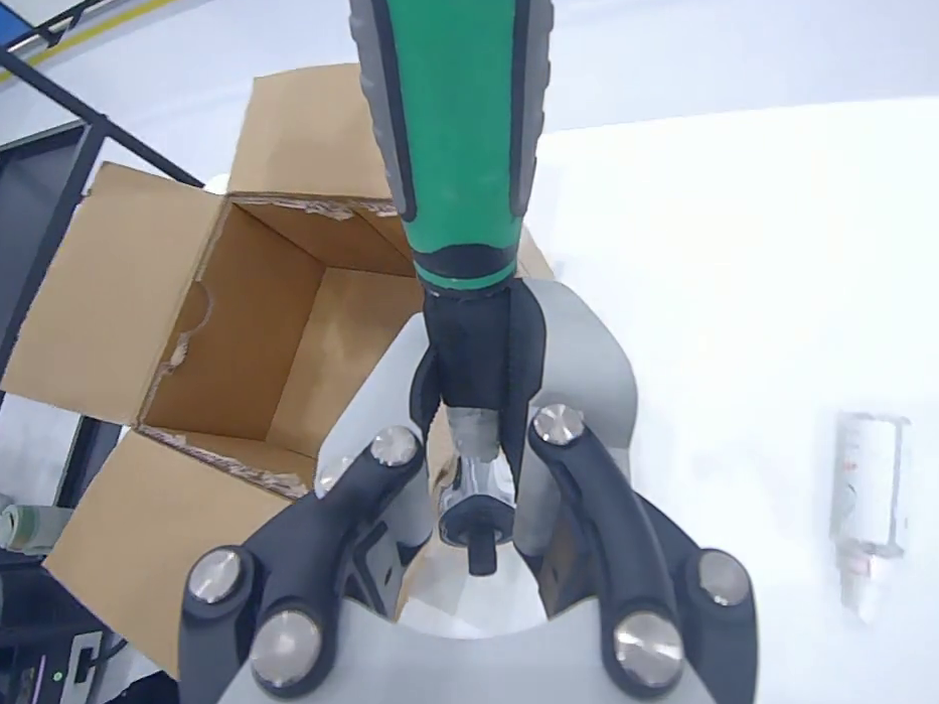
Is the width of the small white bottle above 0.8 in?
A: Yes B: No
A: Yes
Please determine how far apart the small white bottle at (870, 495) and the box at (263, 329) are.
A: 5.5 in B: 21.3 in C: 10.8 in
B: 21.3 in
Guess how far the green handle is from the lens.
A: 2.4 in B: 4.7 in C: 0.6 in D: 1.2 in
A: 2.4 in
